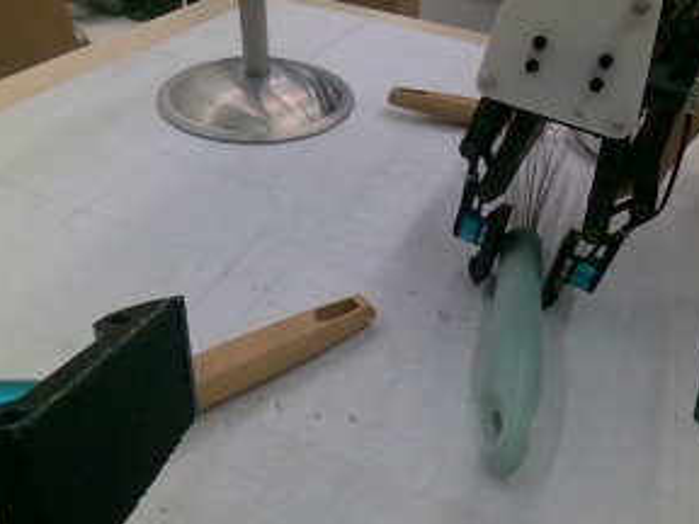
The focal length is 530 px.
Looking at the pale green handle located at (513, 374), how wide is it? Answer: I'd estimate 0.9 in.
